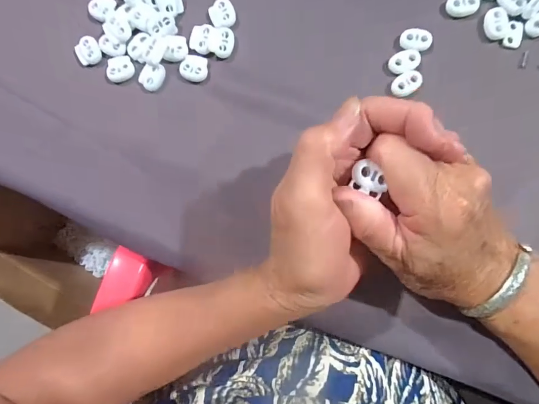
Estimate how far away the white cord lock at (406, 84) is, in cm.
25.6
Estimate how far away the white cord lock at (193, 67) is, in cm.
27.2
